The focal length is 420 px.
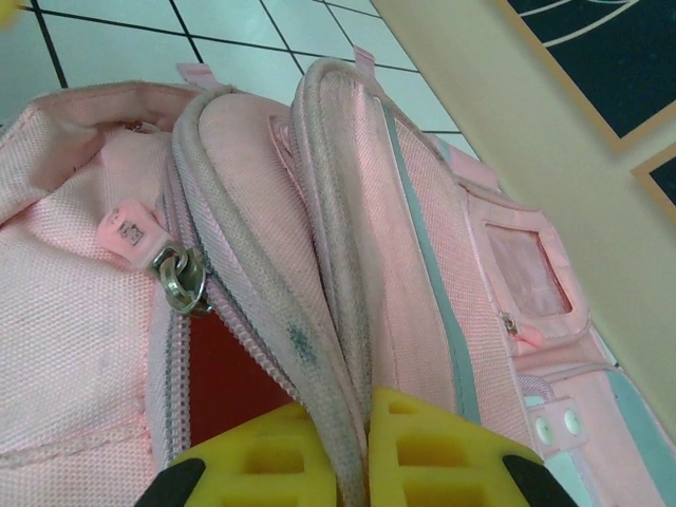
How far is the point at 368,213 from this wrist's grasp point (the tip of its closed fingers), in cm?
5.6

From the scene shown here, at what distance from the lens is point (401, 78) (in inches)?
19.25

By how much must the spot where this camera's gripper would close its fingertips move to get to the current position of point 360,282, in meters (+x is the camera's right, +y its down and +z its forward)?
(0.003, -0.029, 0.003)

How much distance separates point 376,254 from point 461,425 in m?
0.055

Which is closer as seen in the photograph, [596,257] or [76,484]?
[76,484]

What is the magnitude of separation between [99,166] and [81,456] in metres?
0.080

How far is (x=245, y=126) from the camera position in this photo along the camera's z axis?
0.400 ft

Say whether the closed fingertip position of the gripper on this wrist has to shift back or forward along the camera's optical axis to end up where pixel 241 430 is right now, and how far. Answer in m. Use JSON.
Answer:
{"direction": "back", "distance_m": 0.021}

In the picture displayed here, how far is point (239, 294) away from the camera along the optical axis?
0.079 meters

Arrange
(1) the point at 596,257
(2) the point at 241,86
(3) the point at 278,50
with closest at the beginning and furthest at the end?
1. (2) the point at 241,86
2. (3) the point at 278,50
3. (1) the point at 596,257

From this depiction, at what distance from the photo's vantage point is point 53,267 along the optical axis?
92 millimetres

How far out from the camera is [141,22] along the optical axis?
12.29 inches

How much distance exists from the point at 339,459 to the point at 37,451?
0.060 meters

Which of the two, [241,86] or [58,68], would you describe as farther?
[241,86]

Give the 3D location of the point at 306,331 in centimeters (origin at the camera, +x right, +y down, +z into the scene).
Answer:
(-0.5, 1.3, 7.4)

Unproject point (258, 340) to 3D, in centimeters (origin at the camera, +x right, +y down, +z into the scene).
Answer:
(-1.5, 1.5, 7.7)

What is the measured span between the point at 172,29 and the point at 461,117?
0.349m

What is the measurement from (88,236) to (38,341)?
0.027m

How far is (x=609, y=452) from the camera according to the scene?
0.251m

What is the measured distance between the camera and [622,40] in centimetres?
39.9

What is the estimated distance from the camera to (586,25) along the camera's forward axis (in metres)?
0.418

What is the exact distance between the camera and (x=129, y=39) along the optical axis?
297 mm

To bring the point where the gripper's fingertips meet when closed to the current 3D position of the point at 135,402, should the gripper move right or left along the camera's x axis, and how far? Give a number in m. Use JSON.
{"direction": "left", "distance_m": 0.044}

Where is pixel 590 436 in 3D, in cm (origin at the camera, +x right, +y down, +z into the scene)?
(15.1, 10.7, 24.6)

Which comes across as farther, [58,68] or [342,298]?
[58,68]

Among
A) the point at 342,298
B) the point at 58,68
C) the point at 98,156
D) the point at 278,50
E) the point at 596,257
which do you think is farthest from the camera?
the point at 596,257

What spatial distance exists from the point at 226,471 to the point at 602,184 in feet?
1.589
